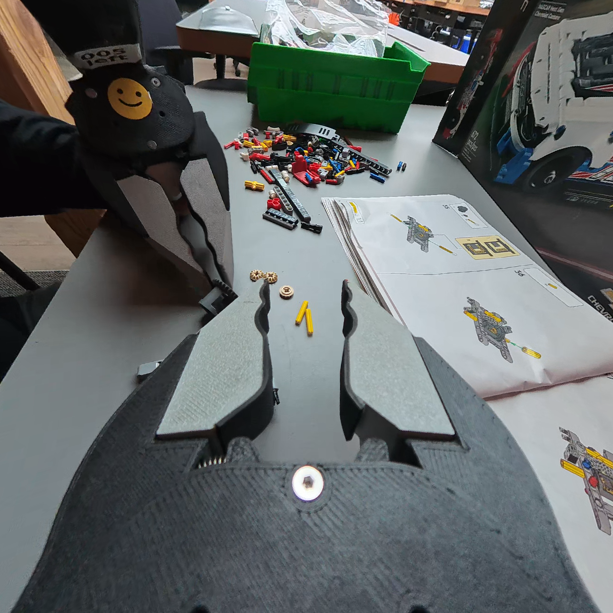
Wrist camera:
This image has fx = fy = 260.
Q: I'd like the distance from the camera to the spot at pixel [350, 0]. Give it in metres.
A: 0.500 metres.
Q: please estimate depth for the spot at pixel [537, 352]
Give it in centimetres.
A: 20.0 centimetres.
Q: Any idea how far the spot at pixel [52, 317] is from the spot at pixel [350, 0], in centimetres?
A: 73.2 centimetres.
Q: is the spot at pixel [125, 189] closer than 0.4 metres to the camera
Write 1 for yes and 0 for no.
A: 1
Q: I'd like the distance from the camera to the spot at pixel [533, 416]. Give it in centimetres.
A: 17.6 centimetres.
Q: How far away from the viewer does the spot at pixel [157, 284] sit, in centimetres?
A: 22.1 centimetres.
